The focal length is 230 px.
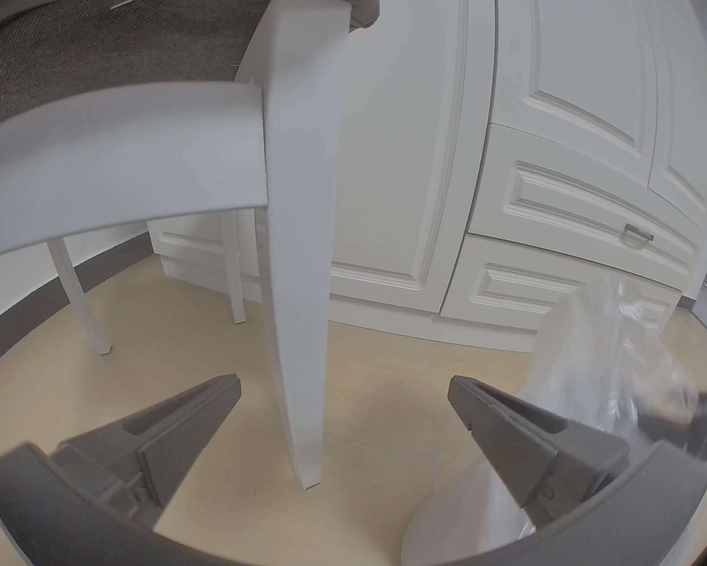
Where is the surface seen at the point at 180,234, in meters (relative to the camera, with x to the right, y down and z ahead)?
(-0.451, -0.120, 0.501)

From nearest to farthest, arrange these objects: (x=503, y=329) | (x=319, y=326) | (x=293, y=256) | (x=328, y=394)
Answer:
(x=293, y=256) → (x=319, y=326) → (x=328, y=394) → (x=503, y=329)

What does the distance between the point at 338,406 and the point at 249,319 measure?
0.290 metres

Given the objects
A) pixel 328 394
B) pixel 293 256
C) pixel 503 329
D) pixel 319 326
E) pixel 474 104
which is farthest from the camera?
pixel 503 329

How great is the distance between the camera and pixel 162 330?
1.397ft

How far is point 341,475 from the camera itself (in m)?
0.265

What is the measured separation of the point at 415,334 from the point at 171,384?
0.506m

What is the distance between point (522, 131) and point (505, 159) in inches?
2.18

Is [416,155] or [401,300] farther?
[401,300]

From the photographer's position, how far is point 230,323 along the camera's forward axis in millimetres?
490

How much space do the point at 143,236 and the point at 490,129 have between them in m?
1.062

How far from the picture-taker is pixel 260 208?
0.224 ft

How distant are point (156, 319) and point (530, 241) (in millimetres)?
816

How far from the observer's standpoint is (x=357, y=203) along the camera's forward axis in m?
0.385

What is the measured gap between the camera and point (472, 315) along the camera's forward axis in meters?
0.450

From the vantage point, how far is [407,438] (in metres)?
0.321

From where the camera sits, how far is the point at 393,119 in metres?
0.304

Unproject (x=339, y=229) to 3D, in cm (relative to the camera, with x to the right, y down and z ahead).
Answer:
(-2.5, -9.9, 41.5)

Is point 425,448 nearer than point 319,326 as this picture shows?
No

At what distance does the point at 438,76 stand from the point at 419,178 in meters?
0.165

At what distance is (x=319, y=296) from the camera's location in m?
0.096

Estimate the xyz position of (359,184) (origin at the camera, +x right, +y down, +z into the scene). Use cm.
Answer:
(1.1, -16.5, 36.7)
